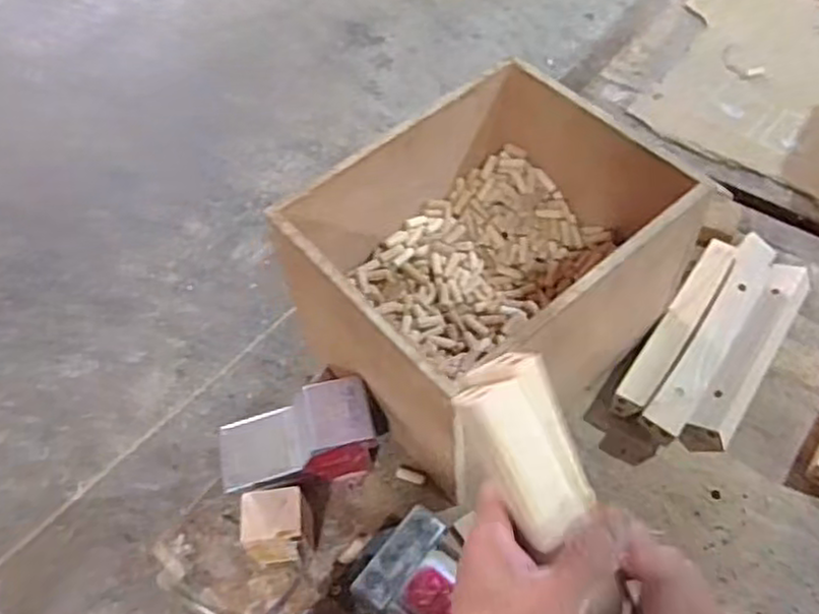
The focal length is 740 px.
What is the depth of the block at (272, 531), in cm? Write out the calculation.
Edge pixels: (276, 488), (276, 563)
Real size ≈ 7.3 cm
Apparent size = 563 - 488 = 75 px
Depth = focal length * real size / apparent size = 740 * 7.3 / 75 = 72.0 cm
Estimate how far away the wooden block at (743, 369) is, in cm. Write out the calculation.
Edge pixels: (799, 266), (697, 452)
Real size ≈ 23.3 cm
Apparent size = sqrt((799 - 697)^2 + (452 - 266)^2) = 212 px
Depth = focal length * real size / apparent size = 740 * 23.3 / 212 = 81.3 cm
